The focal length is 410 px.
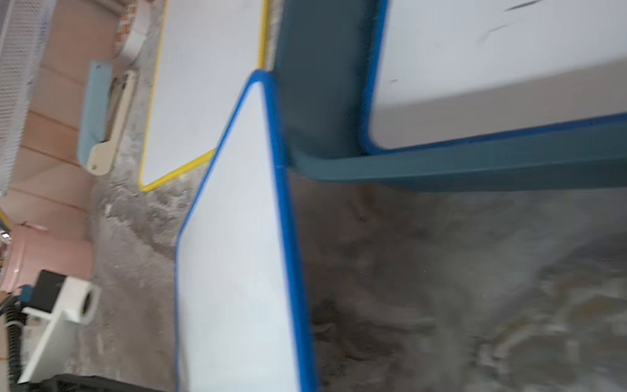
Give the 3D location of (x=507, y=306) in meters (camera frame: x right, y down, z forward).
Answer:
(0.073, 0.042, 0.190)

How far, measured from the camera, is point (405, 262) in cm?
22.3

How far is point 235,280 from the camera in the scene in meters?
0.204

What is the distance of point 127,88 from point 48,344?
42.8 centimetres

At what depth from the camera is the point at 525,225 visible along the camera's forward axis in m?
0.195

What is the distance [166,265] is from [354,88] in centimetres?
25.3

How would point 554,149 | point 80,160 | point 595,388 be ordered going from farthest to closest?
point 80,160 → point 595,388 → point 554,149

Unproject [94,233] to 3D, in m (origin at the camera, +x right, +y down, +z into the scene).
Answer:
(-0.337, 0.052, 0.575)

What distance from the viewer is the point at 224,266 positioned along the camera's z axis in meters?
0.220

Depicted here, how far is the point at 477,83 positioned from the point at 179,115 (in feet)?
1.090

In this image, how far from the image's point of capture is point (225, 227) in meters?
0.226

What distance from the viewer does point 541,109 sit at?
17.9 centimetres

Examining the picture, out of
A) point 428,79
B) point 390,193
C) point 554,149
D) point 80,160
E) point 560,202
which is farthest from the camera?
point 80,160

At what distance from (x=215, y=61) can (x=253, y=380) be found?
33.1 centimetres

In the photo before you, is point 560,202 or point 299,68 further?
point 299,68

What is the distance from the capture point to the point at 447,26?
0.216 m

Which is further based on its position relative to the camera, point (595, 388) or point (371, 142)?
point (371, 142)

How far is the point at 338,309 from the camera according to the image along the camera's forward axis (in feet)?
0.789

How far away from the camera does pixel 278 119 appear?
0.197 metres

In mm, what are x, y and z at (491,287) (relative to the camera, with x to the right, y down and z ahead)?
(69, 37, 195)

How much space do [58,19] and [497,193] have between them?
0.655 metres

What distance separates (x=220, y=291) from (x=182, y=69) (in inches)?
13.33

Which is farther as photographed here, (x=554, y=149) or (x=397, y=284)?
(x=397, y=284)
